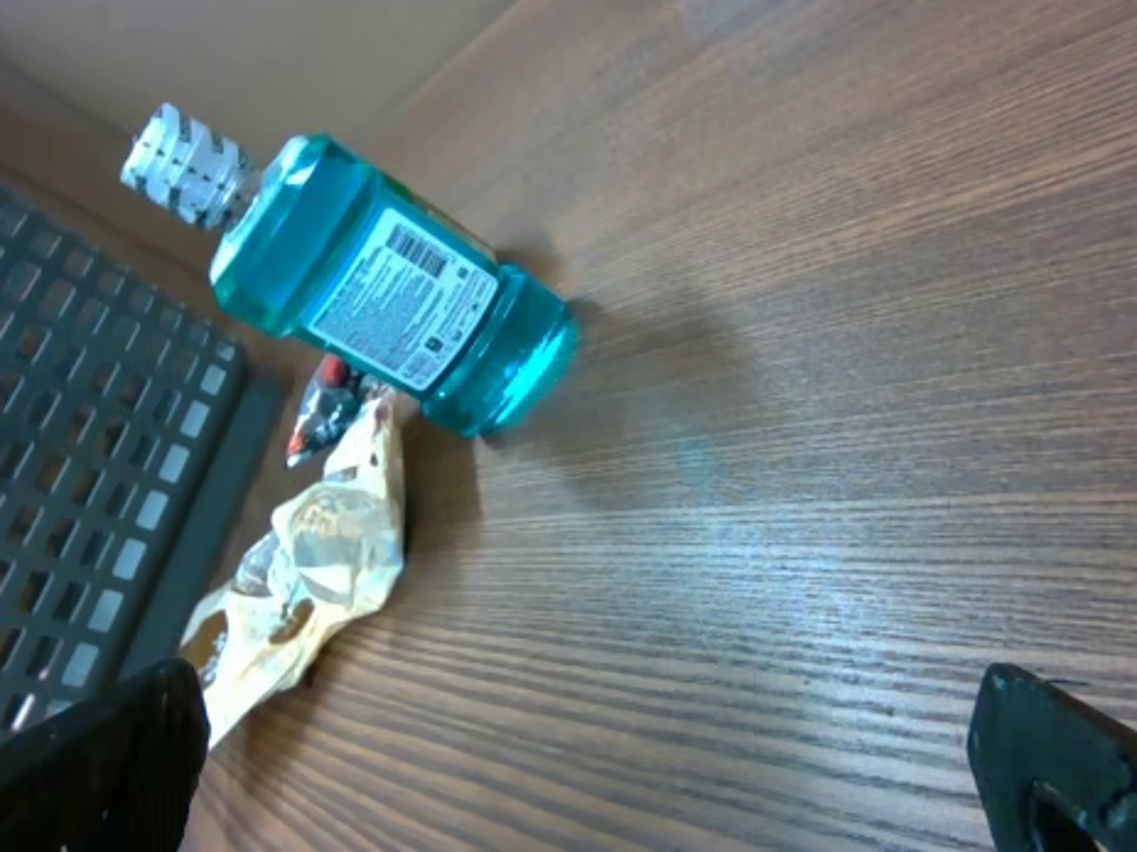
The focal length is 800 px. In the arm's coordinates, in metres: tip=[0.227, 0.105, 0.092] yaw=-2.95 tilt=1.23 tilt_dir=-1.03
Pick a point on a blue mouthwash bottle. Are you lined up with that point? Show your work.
Blue mouthwash bottle: at (347, 271)
Going straight down, the gripper lands at: (968, 827)
Gap right in the picture ≈ -0.145 m
Gap up in the picture ≈ 0.194 m
Picture right, in the arm's axes = (cos(yaw), sin(yaw)) = (cos(-2.95), sin(-2.95)) = (-0.982, -0.190)
Picture up, in the arm's axes = (-sin(yaw), cos(yaw)) = (0.190, -0.982)
Move = gap right × picture right + gap up × picture up = -0.145 × (-0.982, -0.190) + 0.194 × (0.190, -0.982) = (0.179, -0.163) m
New position = tip + move = (0.227, 0.105) + (0.179, -0.163) = (0.406, -0.058) m
Length of the move = √(0.179² + (-0.163)²) = 0.242 m
Lined up (within 0.02 m)? 0.242 ≥ 0.02, so no
